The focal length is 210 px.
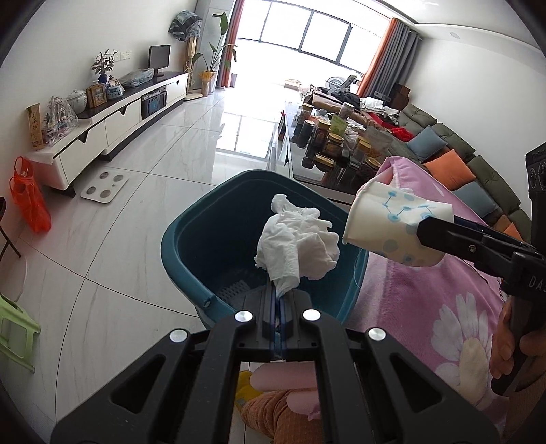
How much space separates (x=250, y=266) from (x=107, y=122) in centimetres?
146.3

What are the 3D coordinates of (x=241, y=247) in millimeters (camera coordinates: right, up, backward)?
(-57, -46, -346)

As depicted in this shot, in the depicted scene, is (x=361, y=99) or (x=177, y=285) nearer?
(x=177, y=285)

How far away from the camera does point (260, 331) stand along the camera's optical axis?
7.3 centimetres

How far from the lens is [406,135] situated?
1993mm

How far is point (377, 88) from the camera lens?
2746mm

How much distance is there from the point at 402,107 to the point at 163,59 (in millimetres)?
3500

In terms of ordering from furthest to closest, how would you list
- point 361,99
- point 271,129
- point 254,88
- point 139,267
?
point 254,88 > point 361,99 > point 271,129 > point 139,267

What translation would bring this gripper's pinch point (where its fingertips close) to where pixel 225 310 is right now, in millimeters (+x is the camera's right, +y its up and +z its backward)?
(-37, -32, -13)

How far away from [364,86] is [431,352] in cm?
387.5

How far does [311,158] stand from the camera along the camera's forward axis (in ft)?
3.347

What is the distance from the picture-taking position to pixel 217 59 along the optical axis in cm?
231.5

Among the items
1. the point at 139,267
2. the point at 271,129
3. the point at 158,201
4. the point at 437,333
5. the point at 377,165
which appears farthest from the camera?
the point at 271,129

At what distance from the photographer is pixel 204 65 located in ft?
7.432

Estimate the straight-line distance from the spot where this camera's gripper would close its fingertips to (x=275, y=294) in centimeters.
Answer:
3.4

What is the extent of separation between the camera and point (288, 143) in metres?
1.067

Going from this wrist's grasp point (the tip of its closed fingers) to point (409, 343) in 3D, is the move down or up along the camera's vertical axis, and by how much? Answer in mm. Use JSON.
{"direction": "down", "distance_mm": 50}

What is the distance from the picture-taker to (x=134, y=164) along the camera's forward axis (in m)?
1.198

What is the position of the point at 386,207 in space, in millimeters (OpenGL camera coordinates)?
(79, 9, -135)

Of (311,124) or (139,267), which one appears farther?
(311,124)

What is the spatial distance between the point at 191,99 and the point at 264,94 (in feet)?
4.685

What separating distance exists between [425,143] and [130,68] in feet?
10.177

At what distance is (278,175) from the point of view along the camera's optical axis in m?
0.282

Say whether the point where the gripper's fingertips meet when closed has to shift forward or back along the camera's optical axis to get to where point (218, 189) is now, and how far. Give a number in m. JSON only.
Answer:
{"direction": "forward", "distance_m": 0.105}

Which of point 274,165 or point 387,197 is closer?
point 387,197

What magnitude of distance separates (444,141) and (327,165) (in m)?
1.725

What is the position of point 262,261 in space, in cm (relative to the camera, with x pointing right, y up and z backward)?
(-0.7, -2.3, -11.8)
